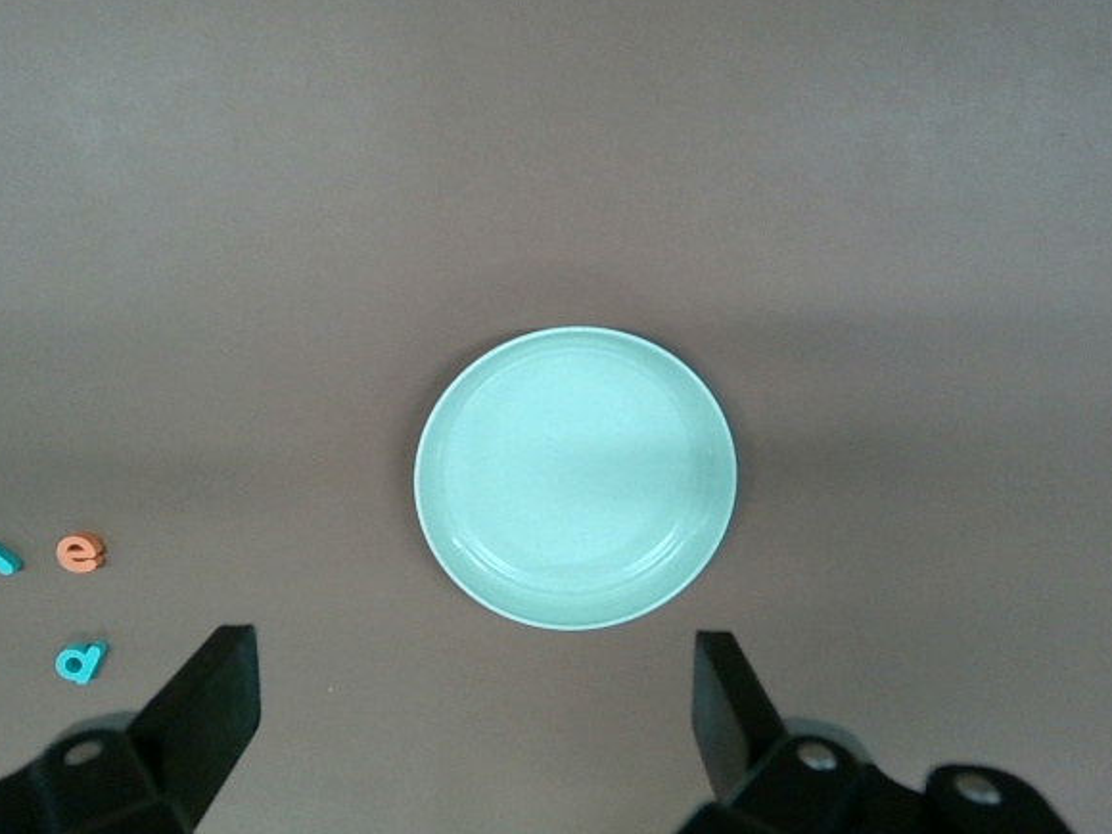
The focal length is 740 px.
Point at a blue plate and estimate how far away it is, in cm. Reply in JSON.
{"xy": [576, 455], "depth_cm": 47.3}
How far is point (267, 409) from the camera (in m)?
0.47
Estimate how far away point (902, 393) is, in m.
0.47
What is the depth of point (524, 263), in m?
0.45
